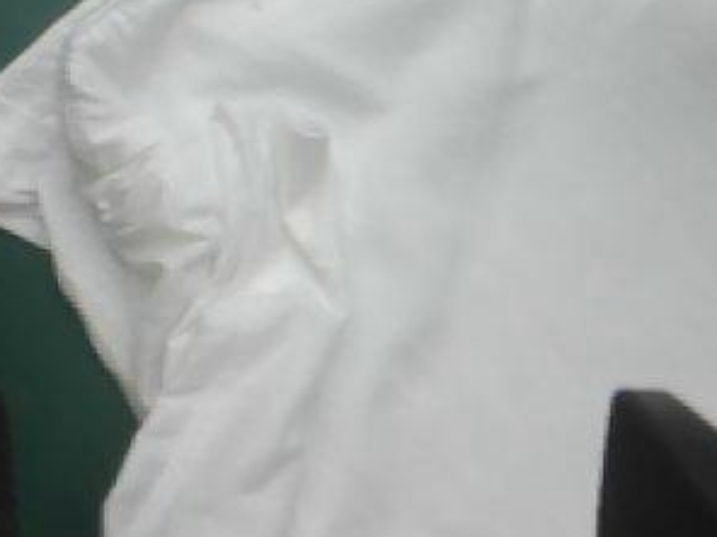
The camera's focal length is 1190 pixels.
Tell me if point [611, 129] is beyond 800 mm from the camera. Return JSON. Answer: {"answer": false}
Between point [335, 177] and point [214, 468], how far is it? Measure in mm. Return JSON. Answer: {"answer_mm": 97}
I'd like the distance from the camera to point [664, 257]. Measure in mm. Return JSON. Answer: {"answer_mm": 388}
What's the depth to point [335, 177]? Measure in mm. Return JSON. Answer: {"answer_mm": 378}
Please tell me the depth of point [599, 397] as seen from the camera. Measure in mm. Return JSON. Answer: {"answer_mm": 378}
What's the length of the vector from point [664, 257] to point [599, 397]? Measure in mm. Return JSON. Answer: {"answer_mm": 50}
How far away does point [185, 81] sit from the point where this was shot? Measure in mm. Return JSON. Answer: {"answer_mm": 370}
